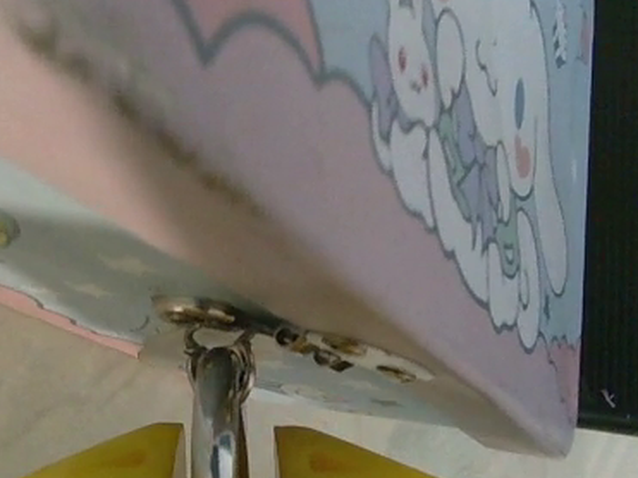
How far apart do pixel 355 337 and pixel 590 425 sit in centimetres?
38.9

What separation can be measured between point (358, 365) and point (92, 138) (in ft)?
0.177

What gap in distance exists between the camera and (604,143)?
453 mm

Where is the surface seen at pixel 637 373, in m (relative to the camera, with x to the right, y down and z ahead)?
(0.179, 0.076, 0.413)

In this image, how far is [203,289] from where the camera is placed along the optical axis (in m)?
0.066

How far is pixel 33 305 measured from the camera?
101 millimetres

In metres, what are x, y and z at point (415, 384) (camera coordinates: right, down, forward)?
(0.012, 0.019, 0.091)

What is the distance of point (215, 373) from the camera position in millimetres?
76

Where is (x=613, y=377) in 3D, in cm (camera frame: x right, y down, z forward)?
(16.8, 7.9, 41.8)

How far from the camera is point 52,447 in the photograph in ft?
0.384

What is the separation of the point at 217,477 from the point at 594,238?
41.2 centimetres

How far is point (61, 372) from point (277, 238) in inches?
3.21

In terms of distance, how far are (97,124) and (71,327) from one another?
0.083m

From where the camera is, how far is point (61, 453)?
0.119 metres

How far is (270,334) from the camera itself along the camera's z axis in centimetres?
7.8

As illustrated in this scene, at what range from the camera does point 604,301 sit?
0.430 m

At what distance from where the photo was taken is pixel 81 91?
39mm
